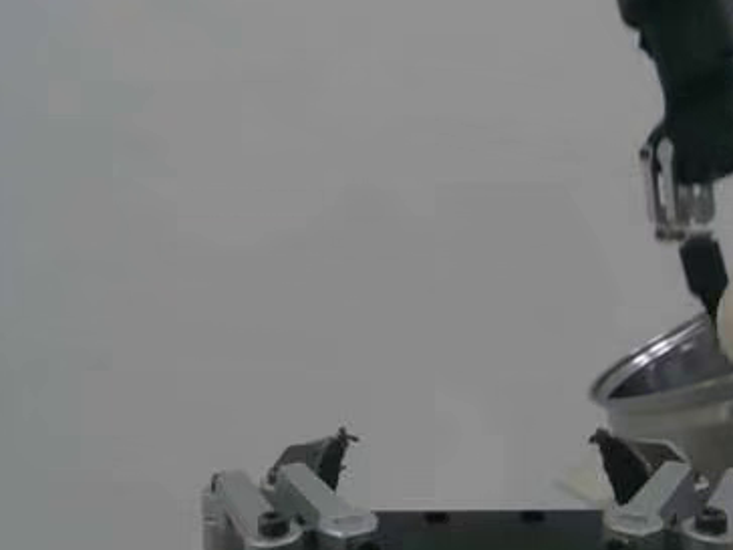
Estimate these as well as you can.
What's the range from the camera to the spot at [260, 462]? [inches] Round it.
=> approximately 25 in
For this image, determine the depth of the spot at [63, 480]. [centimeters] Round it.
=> approximately 65 cm
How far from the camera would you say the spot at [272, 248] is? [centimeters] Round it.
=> approximately 66 cm
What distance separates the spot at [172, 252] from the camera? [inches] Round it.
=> approximately 26 in
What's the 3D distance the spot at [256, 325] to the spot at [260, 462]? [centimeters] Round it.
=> approximately 13 cm
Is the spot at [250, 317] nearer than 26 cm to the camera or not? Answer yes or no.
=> no
